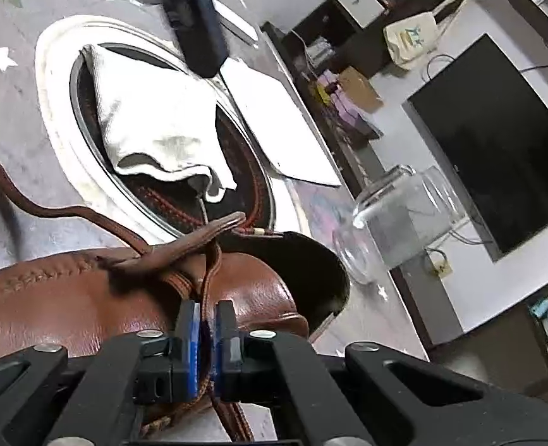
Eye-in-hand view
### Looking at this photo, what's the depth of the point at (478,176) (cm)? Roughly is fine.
221cm.

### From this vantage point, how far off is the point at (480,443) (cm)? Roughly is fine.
6cm.

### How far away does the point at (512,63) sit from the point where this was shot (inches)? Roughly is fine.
84in.

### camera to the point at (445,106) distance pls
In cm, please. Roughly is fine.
234cm.

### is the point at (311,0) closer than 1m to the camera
No.

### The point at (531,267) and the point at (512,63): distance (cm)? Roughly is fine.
102cm.

